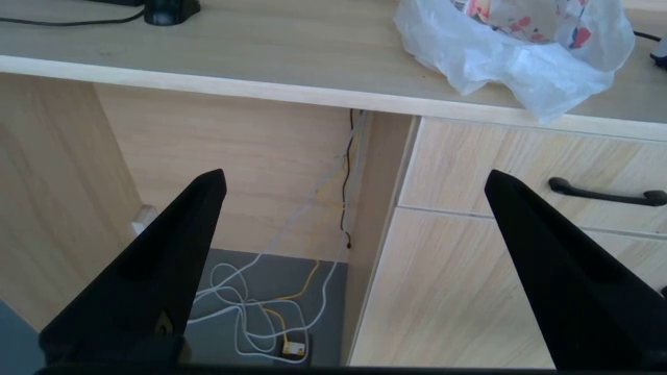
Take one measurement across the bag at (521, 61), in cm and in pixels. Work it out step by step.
Real size ≈ 21.6 cm
Opposite edges: (419, 61), (624, 61)
Apparent size = 624 − 419 = 205 px
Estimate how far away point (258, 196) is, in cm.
111.9
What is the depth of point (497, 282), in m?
0.554
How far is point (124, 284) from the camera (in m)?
0.077
